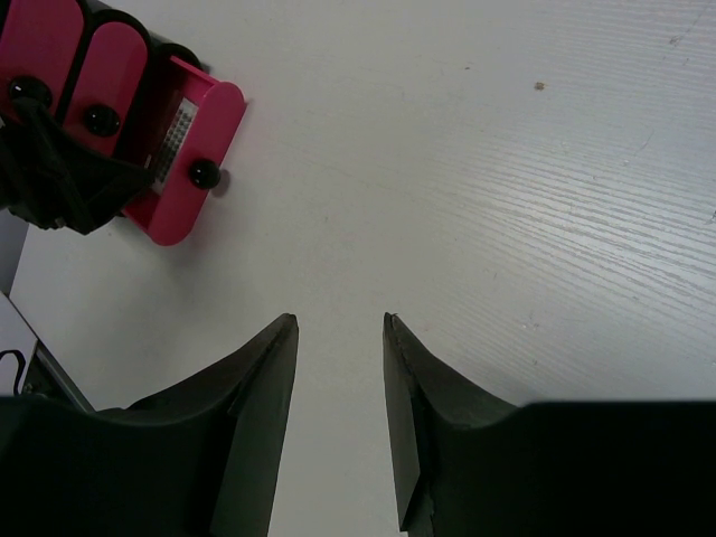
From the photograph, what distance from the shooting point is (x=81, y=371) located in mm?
585

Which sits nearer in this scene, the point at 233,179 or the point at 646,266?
the point at 646,266

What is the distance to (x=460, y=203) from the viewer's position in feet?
1.022

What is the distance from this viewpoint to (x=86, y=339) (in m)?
0.585

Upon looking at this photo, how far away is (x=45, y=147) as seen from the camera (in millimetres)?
303

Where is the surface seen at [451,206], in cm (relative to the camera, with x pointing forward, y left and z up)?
(31.5, -6.7, 4.9)

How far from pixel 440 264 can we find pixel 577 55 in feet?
0.526

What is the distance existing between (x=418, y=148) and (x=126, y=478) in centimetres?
31.8

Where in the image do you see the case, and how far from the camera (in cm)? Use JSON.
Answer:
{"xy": [67, 56], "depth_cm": 37.9}

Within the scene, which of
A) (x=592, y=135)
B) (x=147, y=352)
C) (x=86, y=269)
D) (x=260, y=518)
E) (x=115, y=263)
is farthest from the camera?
(x=86, y=269)

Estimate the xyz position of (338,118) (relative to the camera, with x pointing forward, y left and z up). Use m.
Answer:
(0.377, 0.017, 0.136)

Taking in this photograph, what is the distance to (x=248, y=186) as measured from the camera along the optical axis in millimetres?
432

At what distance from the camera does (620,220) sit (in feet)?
0.840

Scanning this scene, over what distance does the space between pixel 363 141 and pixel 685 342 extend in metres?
0.260

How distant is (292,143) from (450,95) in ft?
0.502

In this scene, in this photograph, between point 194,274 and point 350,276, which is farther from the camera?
point 194,274

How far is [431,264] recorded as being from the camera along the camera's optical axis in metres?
0.320

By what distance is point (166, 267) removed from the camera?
0.497 metres
